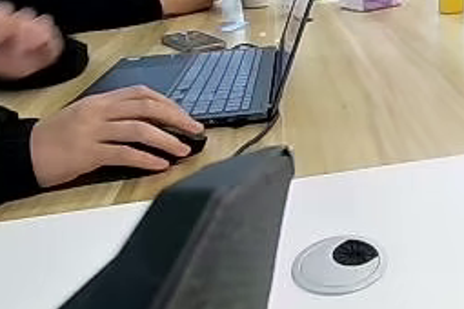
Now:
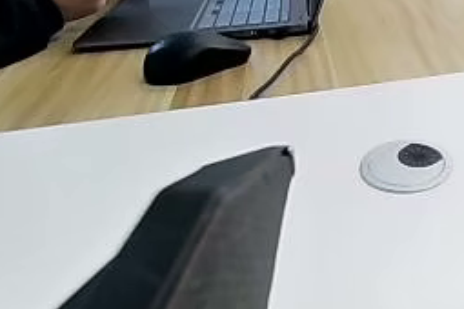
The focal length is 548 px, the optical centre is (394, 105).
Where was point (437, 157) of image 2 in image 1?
[373, 254]
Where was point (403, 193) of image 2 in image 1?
[334, 295]
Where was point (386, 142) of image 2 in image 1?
[324, 239]
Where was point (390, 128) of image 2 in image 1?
[331, 224]
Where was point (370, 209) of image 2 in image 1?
out of view
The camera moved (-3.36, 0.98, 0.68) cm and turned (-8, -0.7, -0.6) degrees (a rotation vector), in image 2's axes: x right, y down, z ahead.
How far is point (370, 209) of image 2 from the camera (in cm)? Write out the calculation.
In image 1: out of view, so can't triangulate
Estimated depth ~ 30.1 cm
